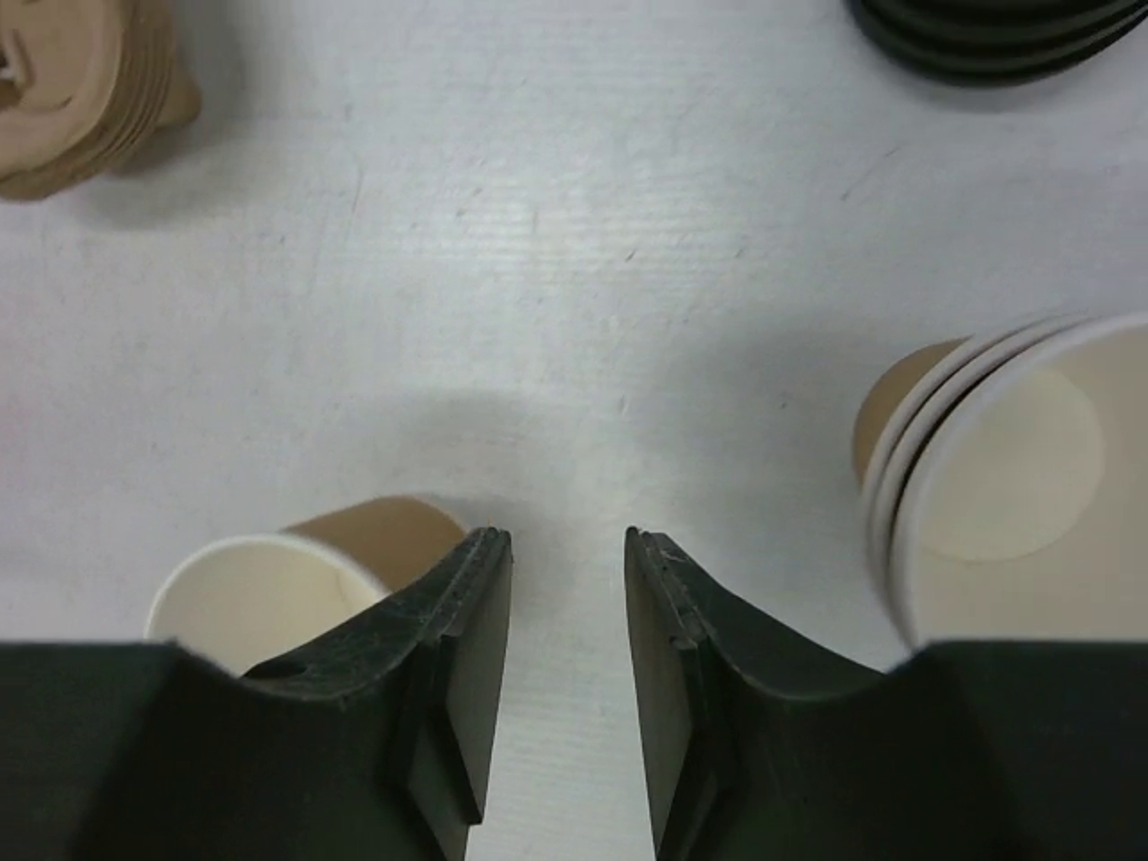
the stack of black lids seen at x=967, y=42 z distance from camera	17.7 centimeters
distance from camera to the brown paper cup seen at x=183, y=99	24.7 centimeters
